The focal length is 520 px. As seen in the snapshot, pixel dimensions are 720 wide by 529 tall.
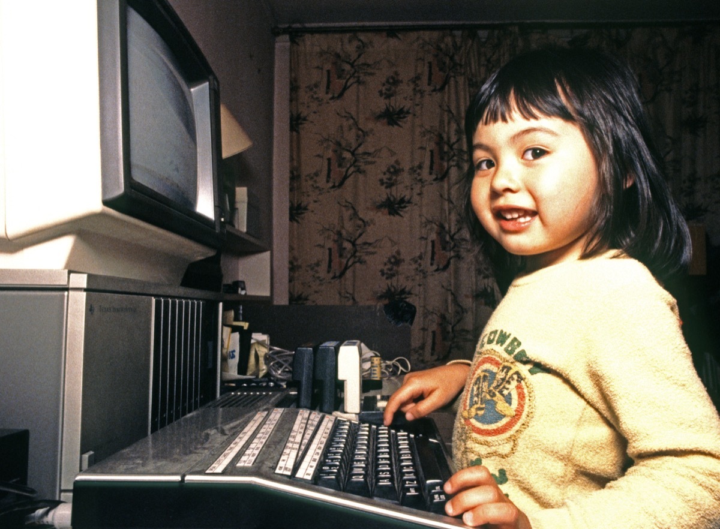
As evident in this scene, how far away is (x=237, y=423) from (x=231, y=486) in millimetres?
239

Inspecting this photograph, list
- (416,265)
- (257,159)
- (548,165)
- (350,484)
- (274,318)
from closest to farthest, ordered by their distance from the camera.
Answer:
(350,484) → (548,165) → (274,318) → (257,159) → (416,265)

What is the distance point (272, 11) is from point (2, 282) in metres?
3.04

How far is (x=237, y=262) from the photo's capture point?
2.47m

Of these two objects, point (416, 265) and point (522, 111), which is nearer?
point (522, 111)

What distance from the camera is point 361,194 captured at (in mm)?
3289

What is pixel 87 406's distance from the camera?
0.55 metres

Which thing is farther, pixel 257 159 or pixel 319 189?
pixel 319 189

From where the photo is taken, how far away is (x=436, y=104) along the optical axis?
3.32m

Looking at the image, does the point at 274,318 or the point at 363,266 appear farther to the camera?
the point at 363,266

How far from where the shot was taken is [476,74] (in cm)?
331

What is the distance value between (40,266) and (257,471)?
379 millimetres

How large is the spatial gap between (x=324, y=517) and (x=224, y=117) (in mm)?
1149

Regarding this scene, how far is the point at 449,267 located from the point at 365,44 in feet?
5.01

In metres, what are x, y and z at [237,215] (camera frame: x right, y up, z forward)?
(-0.45, 0.18, 1.91)

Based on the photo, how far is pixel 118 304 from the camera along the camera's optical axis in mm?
615

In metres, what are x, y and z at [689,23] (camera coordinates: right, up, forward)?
(2.05, 1.51, 3.25)

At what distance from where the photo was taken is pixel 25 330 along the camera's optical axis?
1.82 ft

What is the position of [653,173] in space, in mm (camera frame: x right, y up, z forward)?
(413, 128, 733)

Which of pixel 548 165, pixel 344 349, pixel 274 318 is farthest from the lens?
pixel 274 318

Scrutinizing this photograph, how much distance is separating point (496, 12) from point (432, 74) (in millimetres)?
515

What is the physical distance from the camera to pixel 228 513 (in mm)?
433

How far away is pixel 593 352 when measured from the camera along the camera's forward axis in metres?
0.58
